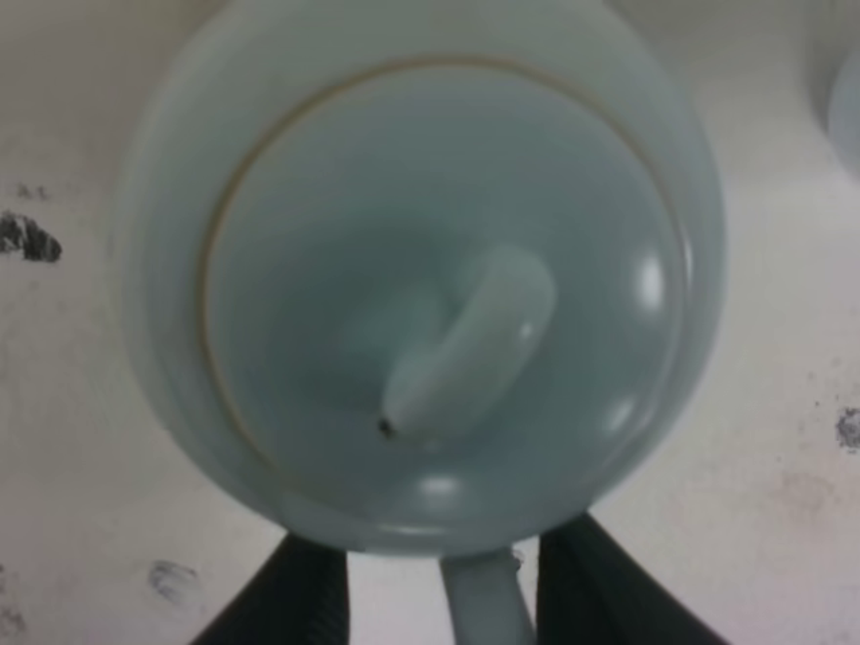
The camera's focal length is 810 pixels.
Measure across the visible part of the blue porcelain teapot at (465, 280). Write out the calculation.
Physical size: about 11.5 cm
Edge pixels: (163, 89), (677, 415)
Apparent size = sqrt((677 - 163)^2 + (415 - 89)^2) = 609 px
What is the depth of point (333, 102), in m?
0.07
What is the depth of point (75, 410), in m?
0.15
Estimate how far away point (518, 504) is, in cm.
8.7
